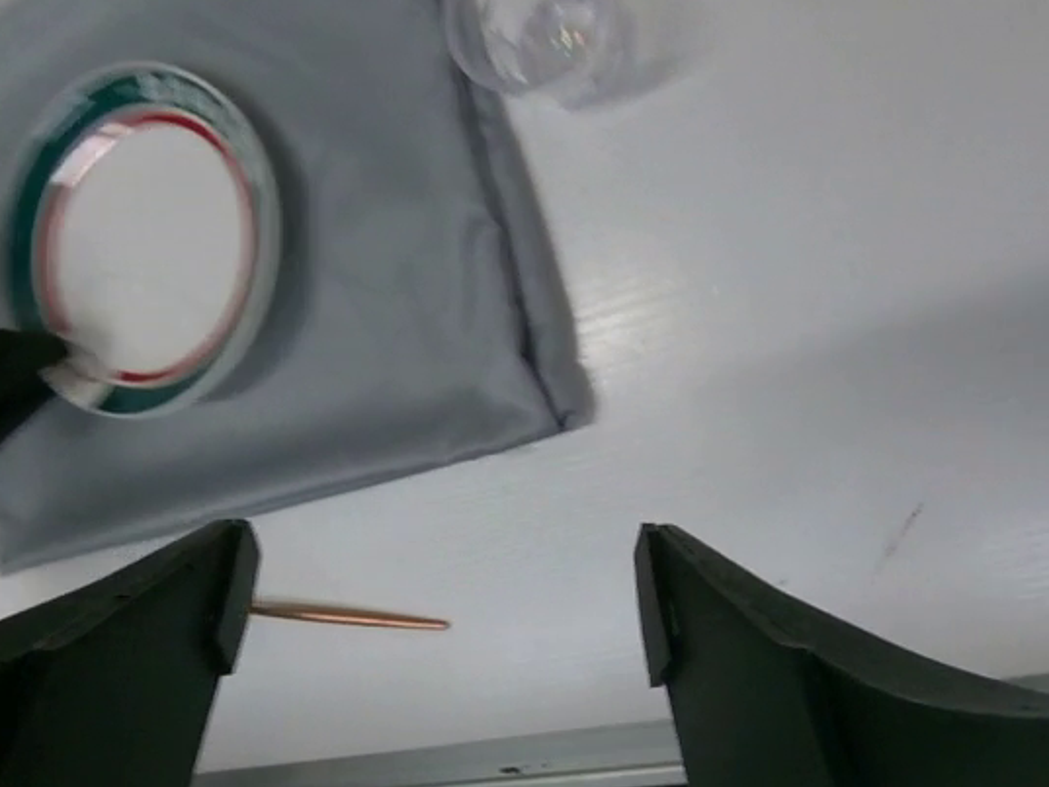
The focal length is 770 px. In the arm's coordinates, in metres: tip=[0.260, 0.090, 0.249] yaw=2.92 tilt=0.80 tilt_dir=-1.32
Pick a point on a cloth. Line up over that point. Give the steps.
Cloth: at (413, 350)
Where the gripper would land: (679, 403)
Error right in the image ≈ -0.136 m
Error up in the image ≈ 0.022 m
Image right, in the arm's axes = (cos(yaw), sin(yaw)) = (cos(2.92), sin(2.92)) = (-0.976, 0.220)
Image up, in the arm's axes = (-sin(yaw), cos(yaw)) = (-0.220, -0.976)
Move = error right × image right + error up × image up = -0.136 × (-0.976, 0.220) + 0.022 × (-0.220, -0.976) = (0.128, -0.051) m
Goal = tip + move = (0.260, 0.090) + (0.128, -0.051) = (0.388, 0.039) m
Length of the move = √(0.128² + (-0.051)²) = 0.138 m
Already lined up (within 0.02 m)? 0.138 ≥ 0.02, so no
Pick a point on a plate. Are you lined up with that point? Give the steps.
Plate: at (145, 231)
Where the gripper would land: (679, 403)
Error right in the image ≈ -0.316 m
Error up in the image ≈ 0.089 m
Image right, in the arm's axes = (cos(yaw), sin(yaw)) = (cos(2.92), sin(2.92)) = (-0.976, 0.220)
Image up, in the arm's axes = (-sin(yaw), cos(yaw)) = (-0.220, -0.976)
Move = error right × image right + error up × image up = -0.316 × (-0.976, 0.220) + 0.089 × (-0.220, -0.976) = (0.289, -0.156) m
Goal = tip + move = (0.260, 0.090) + (0.289, -0.156) = (0.549, -0.066) m
Length of the move = √(0.289² + (-0.156)²) = 0.328 m
Lined up (within 0.02 m)? 0.328 ≥ 0.02, so no
